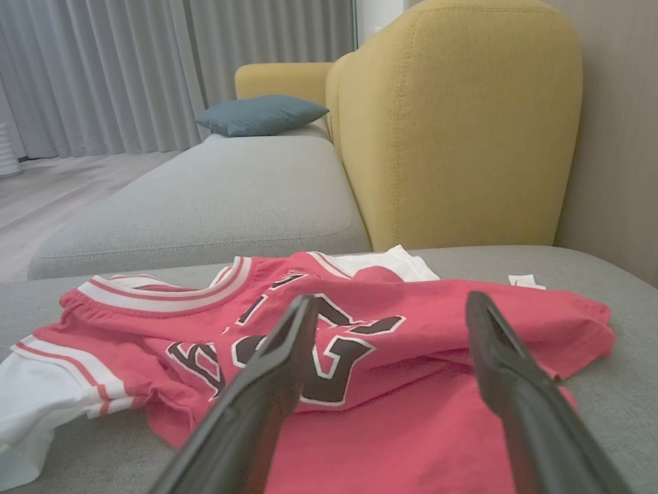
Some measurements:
Tell me whether pixel (526, 201) is closer to the camera than the blue-grey cushion at pixel (260, 114).
Yes.
Say the depth of pixel (368, 58). I need it in inches.
Roughly 27.8 inches.
From this vantage point, how far off is the yellow upholstered backrest at pixel (461, 118), in inches?
Roughly 19.4 inches.
